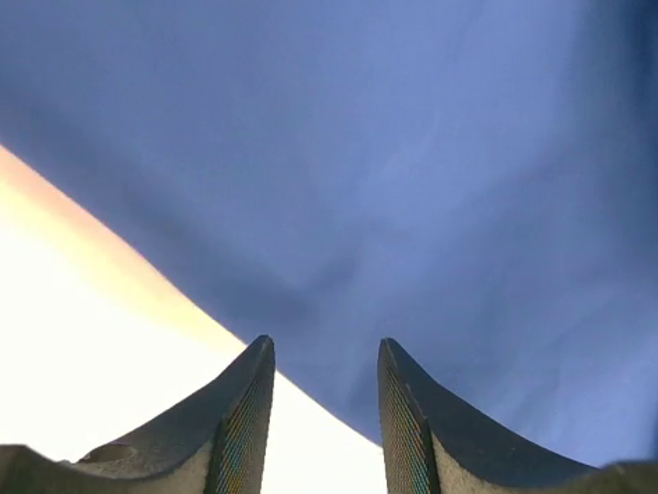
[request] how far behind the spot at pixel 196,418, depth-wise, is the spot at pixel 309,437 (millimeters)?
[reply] Roughly 132 mm
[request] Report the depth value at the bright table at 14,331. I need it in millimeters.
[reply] Roughly 176 mm
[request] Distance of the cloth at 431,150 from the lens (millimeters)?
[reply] Roughly 182 mm
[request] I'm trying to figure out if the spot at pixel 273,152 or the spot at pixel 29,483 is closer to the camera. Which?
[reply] The spot at pixel 29,483
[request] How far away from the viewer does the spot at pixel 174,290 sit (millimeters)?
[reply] Roughly 184 mm
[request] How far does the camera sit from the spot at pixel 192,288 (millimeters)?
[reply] Roughly 182 mm
